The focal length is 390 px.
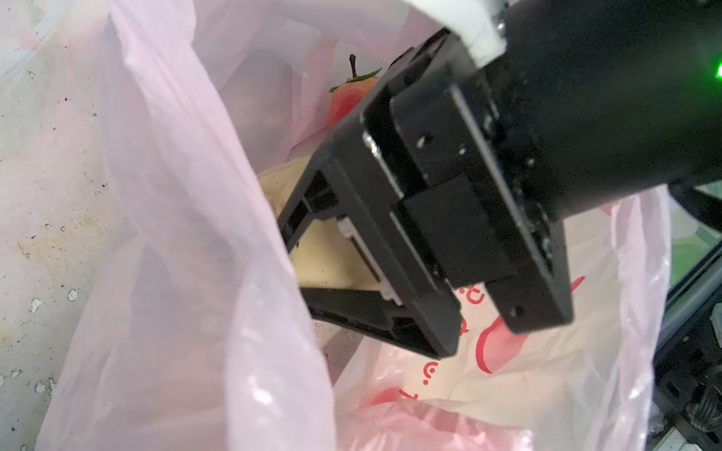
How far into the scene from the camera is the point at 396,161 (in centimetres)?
9.3

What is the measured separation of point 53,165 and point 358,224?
291 millimetres

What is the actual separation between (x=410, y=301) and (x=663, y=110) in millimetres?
57

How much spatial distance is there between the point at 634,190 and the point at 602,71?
2.5cm

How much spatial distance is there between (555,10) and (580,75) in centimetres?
1.5

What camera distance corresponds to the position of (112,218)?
0.867ft

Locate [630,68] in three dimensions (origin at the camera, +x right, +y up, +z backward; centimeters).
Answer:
(4.5, 2.5, -8.2)

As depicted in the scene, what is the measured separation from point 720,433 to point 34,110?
1.830 ft

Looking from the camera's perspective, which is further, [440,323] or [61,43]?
[61,43]

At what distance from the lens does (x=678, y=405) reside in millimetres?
320

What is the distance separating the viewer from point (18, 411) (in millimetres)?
199

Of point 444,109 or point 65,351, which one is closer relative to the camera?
point 444,109

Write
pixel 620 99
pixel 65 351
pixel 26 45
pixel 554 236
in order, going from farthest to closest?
1. pixel 26 45
2. pixel 65 351
3. pixel 554 236
4. pixel 620 99

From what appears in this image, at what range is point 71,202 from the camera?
260 millimetres

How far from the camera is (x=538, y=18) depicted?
0.092 m

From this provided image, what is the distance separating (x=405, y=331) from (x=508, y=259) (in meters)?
0.035

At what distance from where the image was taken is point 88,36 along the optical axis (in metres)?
0.321

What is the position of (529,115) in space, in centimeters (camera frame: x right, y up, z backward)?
(3.2, 2.0, -9.0)

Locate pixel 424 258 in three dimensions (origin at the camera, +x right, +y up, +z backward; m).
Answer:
(0.014, -0.008, -0.099)

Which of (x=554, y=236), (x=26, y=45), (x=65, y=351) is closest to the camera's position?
(x=554, y=236)

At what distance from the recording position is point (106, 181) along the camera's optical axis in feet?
0.901

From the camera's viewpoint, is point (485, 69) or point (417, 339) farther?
point (417, 339)

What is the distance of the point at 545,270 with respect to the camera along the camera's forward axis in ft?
0.323
